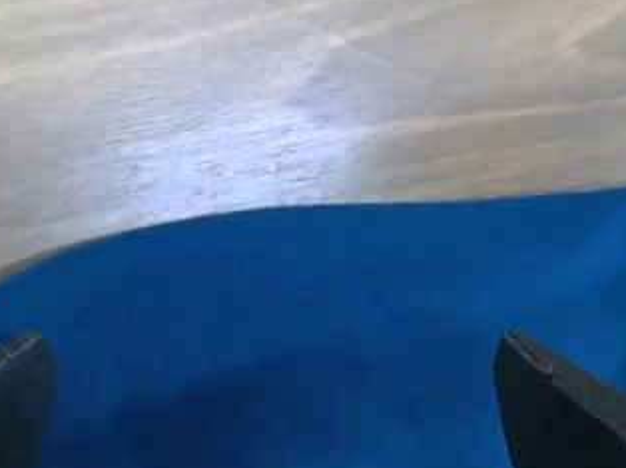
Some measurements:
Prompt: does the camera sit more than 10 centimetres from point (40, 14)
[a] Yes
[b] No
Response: [a] Yes

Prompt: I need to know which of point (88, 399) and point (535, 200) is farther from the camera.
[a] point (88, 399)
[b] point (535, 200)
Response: [b] point (535, 200)

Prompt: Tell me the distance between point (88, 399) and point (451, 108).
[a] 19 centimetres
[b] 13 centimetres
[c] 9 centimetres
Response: [b] 13 centimetres

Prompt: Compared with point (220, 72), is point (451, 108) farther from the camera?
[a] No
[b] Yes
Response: [b] Yes

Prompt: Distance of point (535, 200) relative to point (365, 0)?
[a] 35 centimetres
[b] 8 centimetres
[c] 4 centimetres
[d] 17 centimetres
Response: [b] 8 centimetres

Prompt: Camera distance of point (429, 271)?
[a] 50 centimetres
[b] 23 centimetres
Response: [b] 23 centimetres

